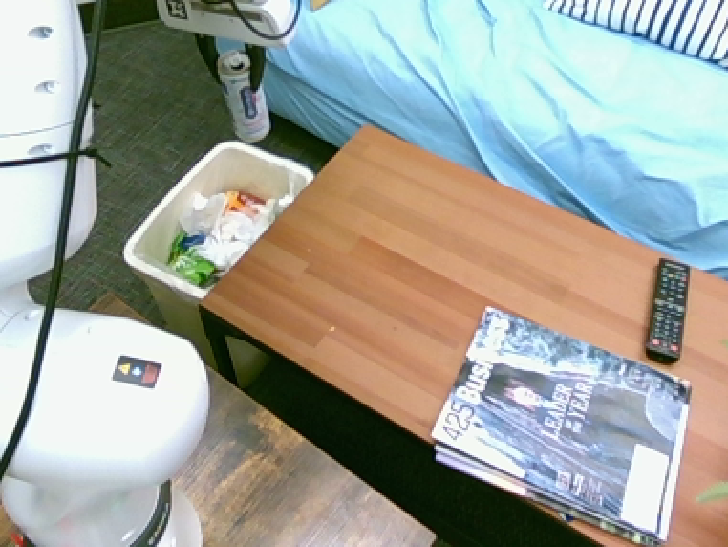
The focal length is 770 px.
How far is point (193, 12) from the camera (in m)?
1.038
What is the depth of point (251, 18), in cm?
100.7
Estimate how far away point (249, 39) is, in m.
1.031
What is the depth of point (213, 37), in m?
1.083
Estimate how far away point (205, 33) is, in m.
1.068
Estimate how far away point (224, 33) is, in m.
1.042
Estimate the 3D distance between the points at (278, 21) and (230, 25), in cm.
8.0
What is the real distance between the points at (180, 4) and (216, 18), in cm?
5.7
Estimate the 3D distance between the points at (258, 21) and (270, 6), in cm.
3.7
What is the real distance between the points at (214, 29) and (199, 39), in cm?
4.6
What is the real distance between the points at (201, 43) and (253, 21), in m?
0.114
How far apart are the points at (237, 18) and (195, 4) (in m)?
0.065
